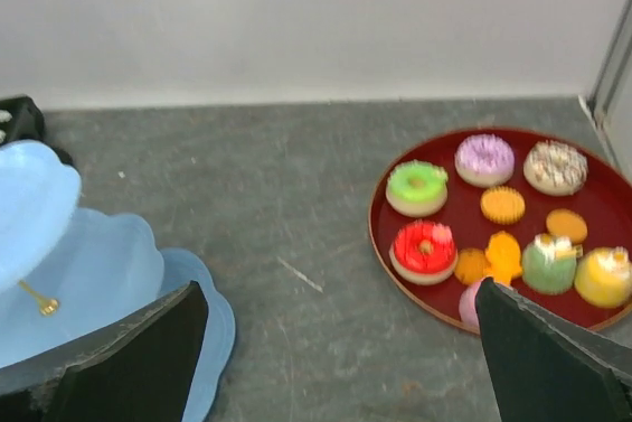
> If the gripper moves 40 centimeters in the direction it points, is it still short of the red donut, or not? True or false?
False.
